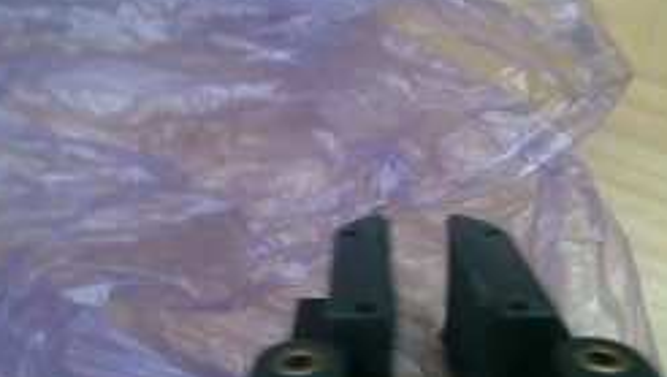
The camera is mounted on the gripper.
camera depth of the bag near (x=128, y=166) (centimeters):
12.6
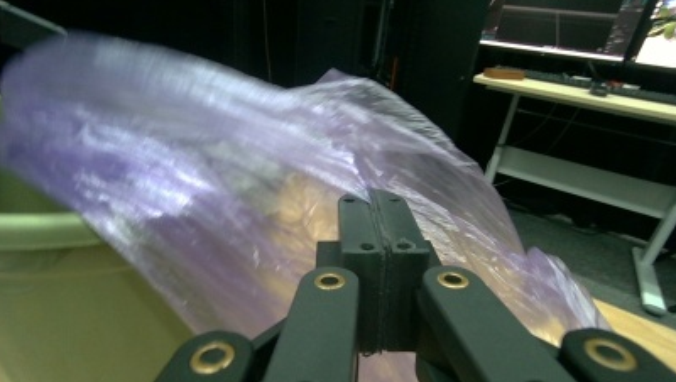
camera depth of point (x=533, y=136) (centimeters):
185.6
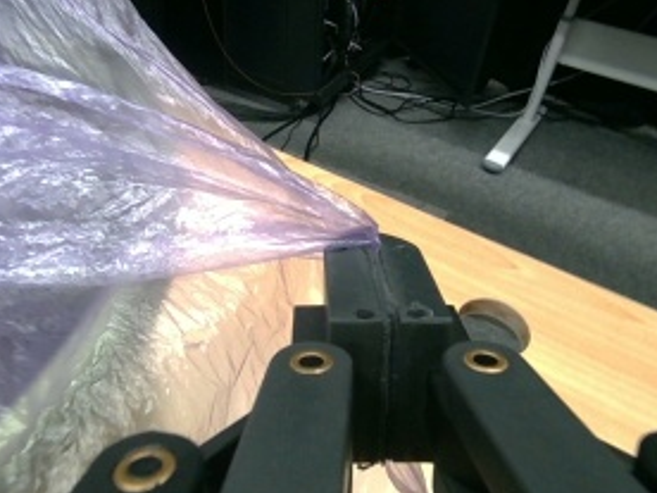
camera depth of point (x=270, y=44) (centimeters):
155.2
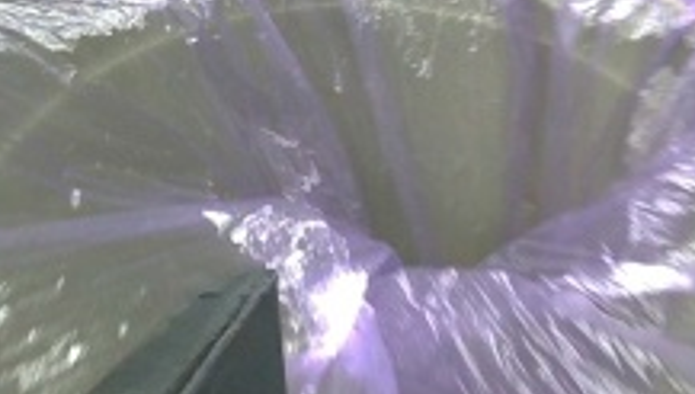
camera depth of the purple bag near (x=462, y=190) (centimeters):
26.0
